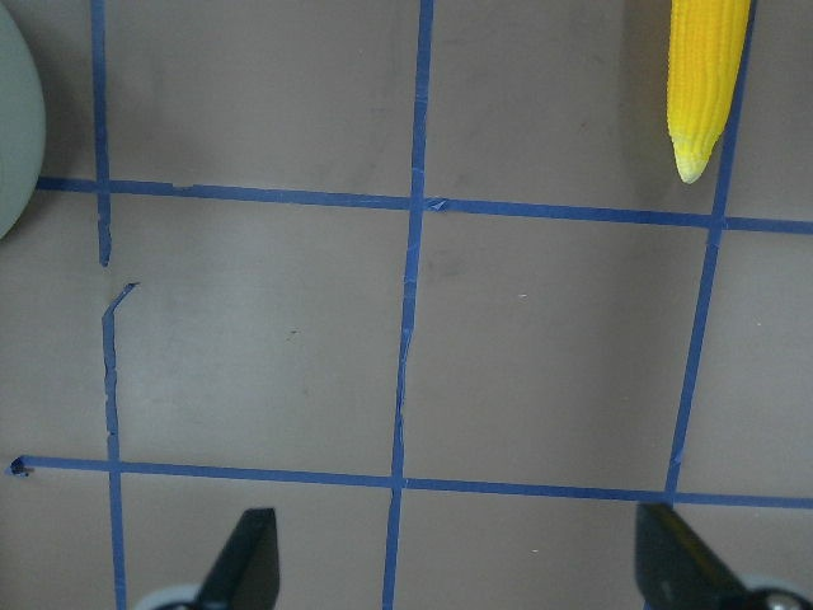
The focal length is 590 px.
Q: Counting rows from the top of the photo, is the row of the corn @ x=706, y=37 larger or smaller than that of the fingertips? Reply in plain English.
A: The row number is smaller for the corn @ x=706, y=37.
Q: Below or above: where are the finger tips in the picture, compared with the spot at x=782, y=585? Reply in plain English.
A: In the picture, the finger tips are above the spot at x=782, y=585.
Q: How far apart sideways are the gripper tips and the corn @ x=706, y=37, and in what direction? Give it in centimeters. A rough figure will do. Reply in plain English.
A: Around 18 centimetres right.
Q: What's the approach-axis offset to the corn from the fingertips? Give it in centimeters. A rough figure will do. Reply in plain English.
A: That'd be 25 centimetres.
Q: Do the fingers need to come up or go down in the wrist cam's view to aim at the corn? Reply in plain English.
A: Up, in its own frame.
